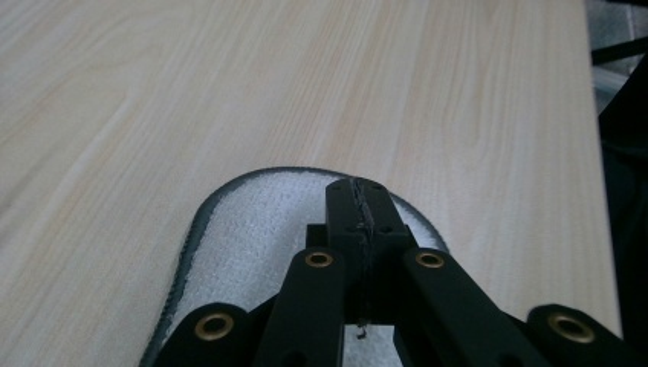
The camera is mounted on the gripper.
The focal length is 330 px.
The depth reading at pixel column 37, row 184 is 12.8 cm.
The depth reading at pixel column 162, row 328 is 11.2 cm.
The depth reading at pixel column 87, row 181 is 13.1 cm.
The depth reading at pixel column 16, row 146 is 13.3 cm.
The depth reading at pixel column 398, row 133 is 16.2 cm.
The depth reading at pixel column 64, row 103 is 14.5 cm.
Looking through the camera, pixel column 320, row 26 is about 18.8 cm away.
